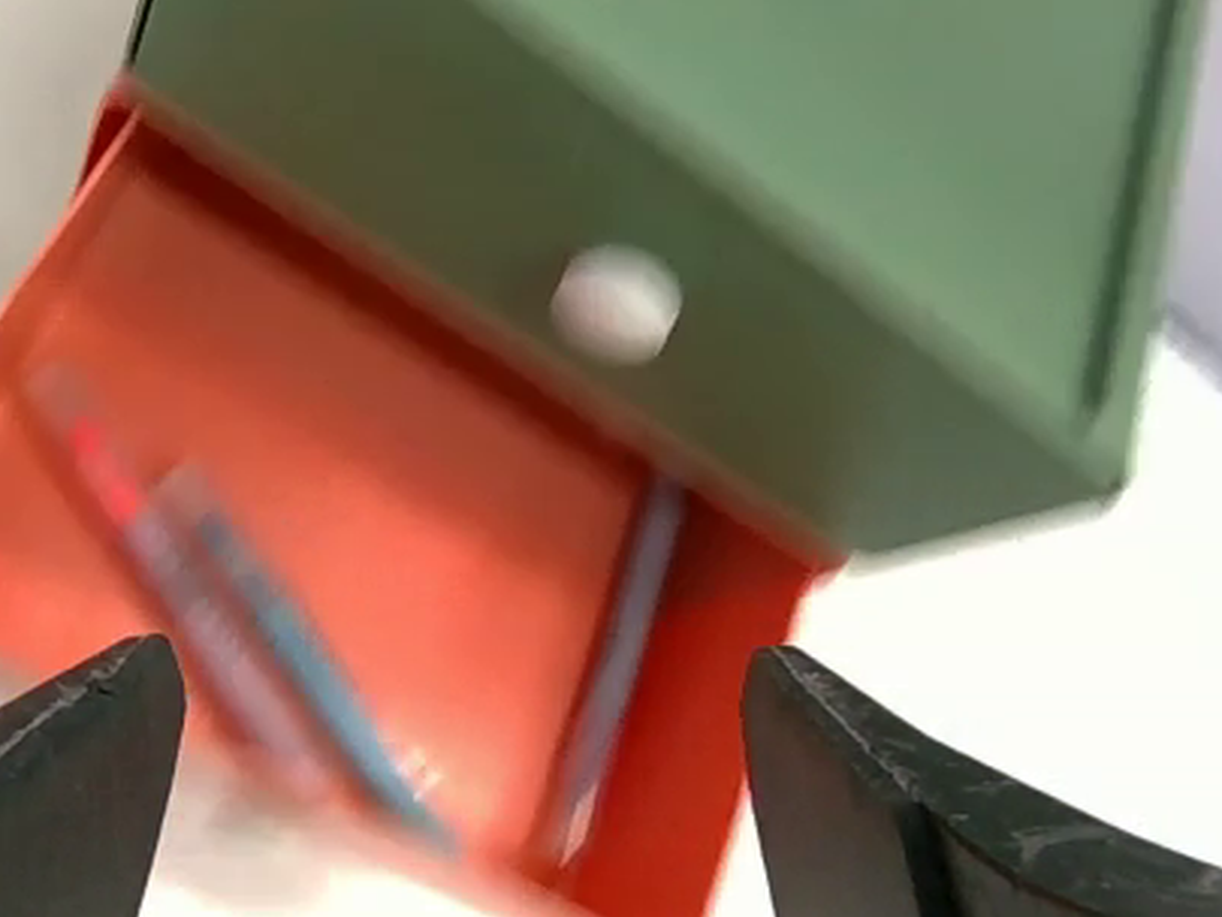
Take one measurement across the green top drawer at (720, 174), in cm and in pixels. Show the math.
Actual size: about 17.4 cm
Endpoints: (264, 174), (1169, 174)
Size in the image = 1169 - 264 = 905 px
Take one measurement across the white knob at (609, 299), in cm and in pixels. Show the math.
Actual size: about 2.1 cm
Endpoints: (562, 276), (670, 330)
Size in the image = sqrt((670 - 562)^2 + (330 - 276)^2) = 121 px
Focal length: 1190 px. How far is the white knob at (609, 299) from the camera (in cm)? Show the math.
Distance = focal length * actual size / size in the image = 1190 * 2.1 / 121 = 20.7 cm
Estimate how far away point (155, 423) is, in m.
0.277
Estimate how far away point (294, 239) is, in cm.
30.2
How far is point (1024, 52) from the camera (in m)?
0.222
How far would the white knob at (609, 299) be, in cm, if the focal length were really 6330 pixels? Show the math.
Distance = focal length * actual size / size in the image = 6330 * 2.1 / 121 = 109.9 cm
